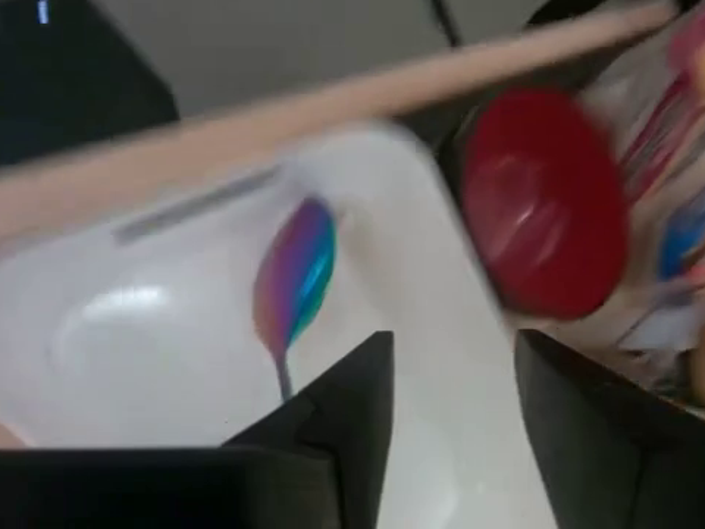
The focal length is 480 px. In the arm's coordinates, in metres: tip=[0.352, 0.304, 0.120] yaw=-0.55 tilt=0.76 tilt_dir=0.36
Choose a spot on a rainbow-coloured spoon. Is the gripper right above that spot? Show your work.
Rainbow-coloured spoon: pixel (295, 281)
Going straight down, the gripper lands at: (307, 364)
Offset right in the image ≈ -0.014 m
Offset up in the image ≈ 0.032 m
Image right, in the arm's axes = (cos(yaw), sin(yaw)) = (cos(-0.55), sin(-0.55)) = (0.853, -0.523)
Image up, in the arm's axes = (-sin(yaw), cos(yaw)) = (0.523, 0.853)
Move = offset right * image right + offset up * image up = -0.014 * (0.853, -0.523) + 0.032 * (0.523, 0.853) = (0.005, 0.035) m
Target = tip + move = (0.352, 0.304) + (0.005, 0.035) = (0.357, 0.339) m
Length of the move = sqrt(0.005^2 + 0.035^2) = 0.035 m
Lined up (within 0.02 m)? 0.035 >= 0.02, so no
